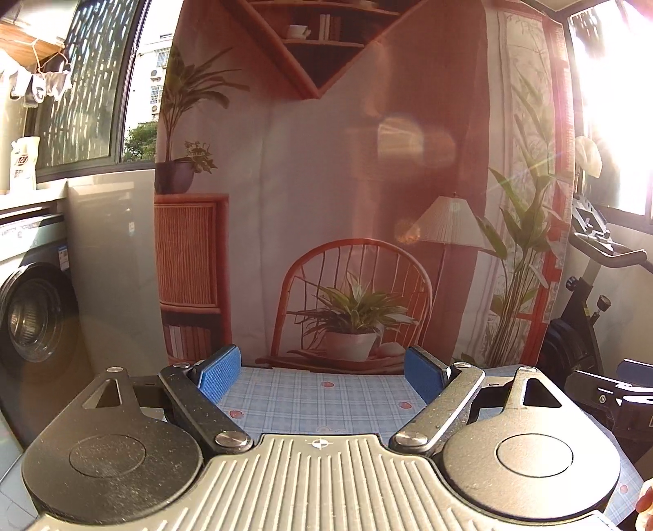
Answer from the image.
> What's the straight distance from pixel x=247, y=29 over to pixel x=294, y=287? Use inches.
23.7 in
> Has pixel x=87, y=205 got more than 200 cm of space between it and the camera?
No
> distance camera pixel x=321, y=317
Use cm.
70.4 cm
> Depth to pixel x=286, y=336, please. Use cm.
71.8 cm
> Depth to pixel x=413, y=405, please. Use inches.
21.6 in
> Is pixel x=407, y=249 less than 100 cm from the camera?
Yes
